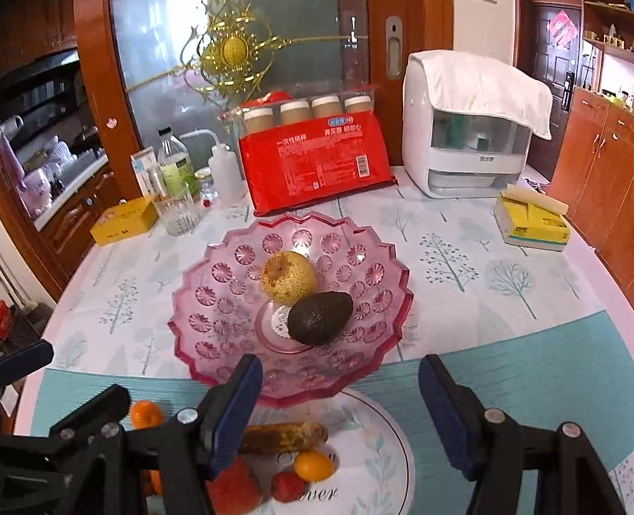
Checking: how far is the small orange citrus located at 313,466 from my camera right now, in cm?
It's about 20.2 cm away.
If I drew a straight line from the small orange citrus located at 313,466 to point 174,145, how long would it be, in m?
About 0.643 m, straight-line.
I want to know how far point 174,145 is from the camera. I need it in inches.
Somewhere near 21.8 in.
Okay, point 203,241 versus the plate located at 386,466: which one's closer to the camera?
That's the plate located at 386,466.
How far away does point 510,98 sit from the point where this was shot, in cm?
Depth: 36.8 cm.
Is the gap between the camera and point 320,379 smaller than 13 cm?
No
